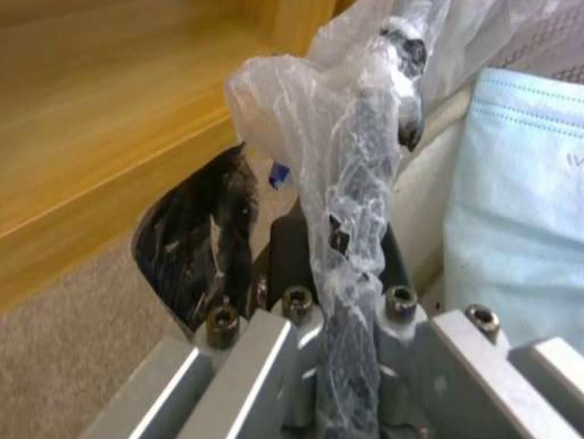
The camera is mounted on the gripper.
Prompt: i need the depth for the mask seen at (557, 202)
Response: It's roughly 5.8 inches from the lens.

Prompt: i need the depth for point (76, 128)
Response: It's roughly 18.3 inches from the lens.

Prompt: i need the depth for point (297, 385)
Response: It's roughly 3.7 inches from the lens.

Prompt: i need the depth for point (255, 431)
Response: It's roughly 2.9 inches from the lens.

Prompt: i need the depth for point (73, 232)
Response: It's roughly 17.3 inches from the lens.

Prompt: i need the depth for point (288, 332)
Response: It's roughly 3.4 inches from the lens.

